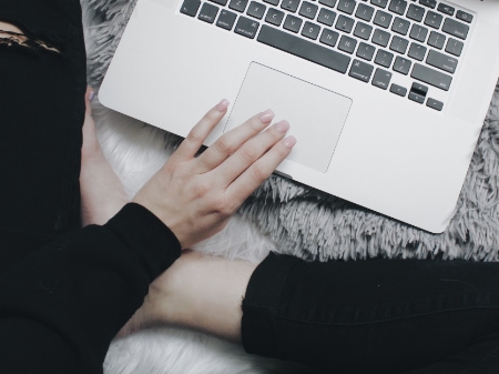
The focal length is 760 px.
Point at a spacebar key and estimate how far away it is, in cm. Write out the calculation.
Pixel: (304, 49)
Edge pixels: (258, 32), (348, 66)
Size in pixels = sqrt((348 - 258)**2 + (66 - 32)**2) = 96 px
True size ~ 9.1 cm
Distance from the camera = focal length * true size / size in pixels = 760 * 9.1 / 96 = 72.0 cm
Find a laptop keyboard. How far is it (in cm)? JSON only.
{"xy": [328, 13], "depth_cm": 72.6}
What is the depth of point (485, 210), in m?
0.763
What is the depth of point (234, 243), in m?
0.793
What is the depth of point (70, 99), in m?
0.740
